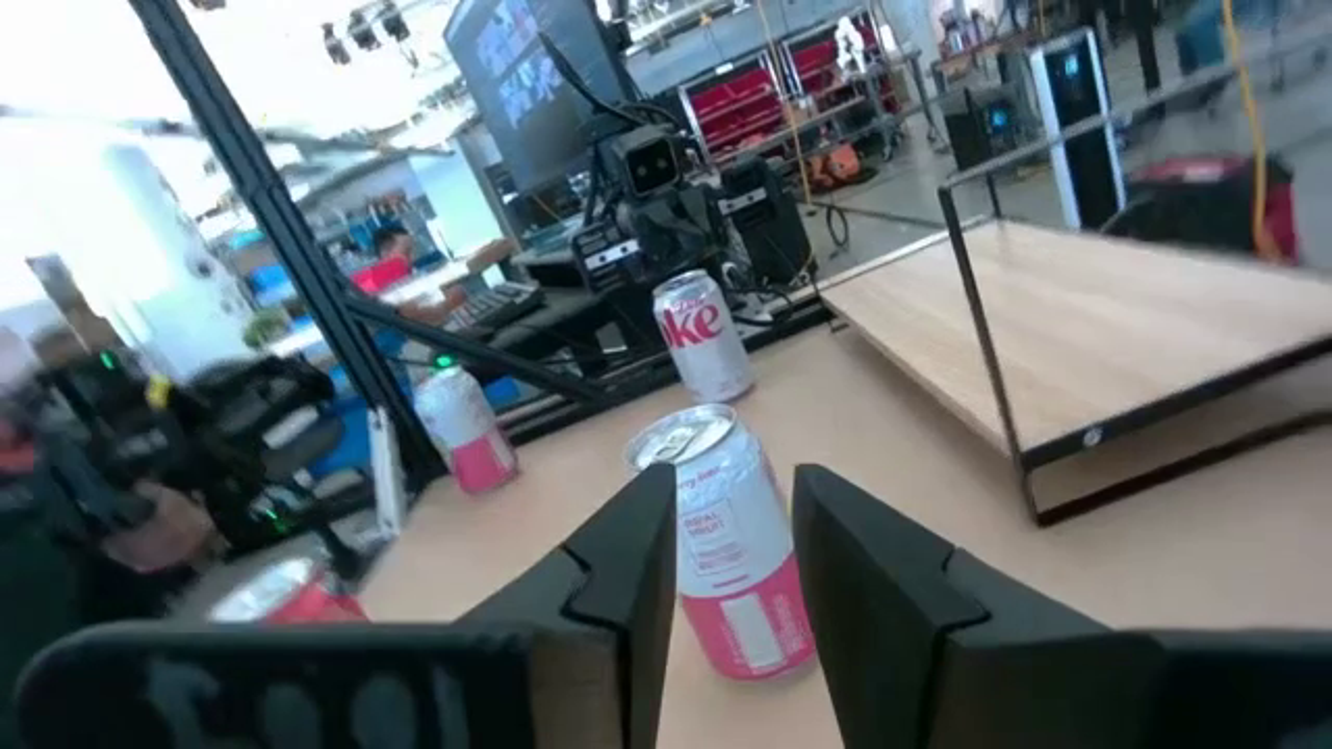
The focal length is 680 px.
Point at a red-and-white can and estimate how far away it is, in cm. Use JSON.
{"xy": [696, 323], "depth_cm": 62.7}
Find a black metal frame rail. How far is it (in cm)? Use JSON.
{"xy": [1033, 456], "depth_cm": 33.1}
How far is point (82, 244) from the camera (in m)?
3.175
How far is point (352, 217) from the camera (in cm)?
404.4
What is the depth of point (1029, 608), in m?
0.062
